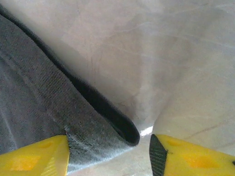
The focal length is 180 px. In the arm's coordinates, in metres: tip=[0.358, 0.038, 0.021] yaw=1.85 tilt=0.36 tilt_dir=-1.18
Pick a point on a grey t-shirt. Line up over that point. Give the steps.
Grey t-shirt: pixel (8, 85)
Where the gripper would land: (109, 144)
Gap right in the image ≈ -0.060 m
Gap up in the image ≈ 0.024 m
Image right, in the arm's axes = (cos(yaw), sin(yaw)) = (cos(1.85), sin(1.85)) = (-0.276, 0.961)
Image up, in the arm's axes = (-sin(yaw), cos(yaw)) = (-0.961, -0.276)
Move = gap right * image right + gap up * image up = -0.060 * (-0.276, 0.961) + 0.024 * (-0.961, -0.276) = (-0.007, -0.064) m
New position = tip + move = (0.358, 0.038) + (-0.007, -0.064) = (0.351, -0.026) m
Distance to move = sqrt((-0.007)^2 + (-0.064)^2) = 0.064 m
Lined up to begin with (within 0.02 m)? 0.064 >= 0.02, so no
